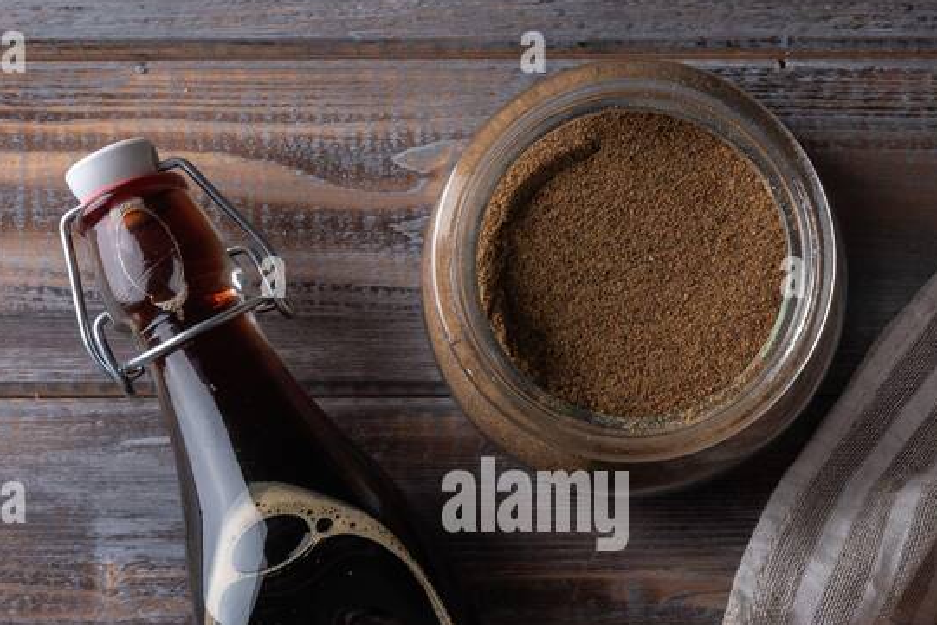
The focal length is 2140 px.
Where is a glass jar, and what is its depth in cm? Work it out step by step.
Position in the image: (588, 428)
Endpoints: (638, 487), (641, 59)
Size in the image = √((641 - 638)² + (487 - 59)²) = 428 px
True size ≈ 10.9 cm
Depth = focal length × true size / size in the image = 2140 × 10.9 / 428 = 54.5 cm
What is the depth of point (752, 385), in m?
0.540
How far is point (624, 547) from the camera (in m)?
0.596
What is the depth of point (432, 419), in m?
0.594
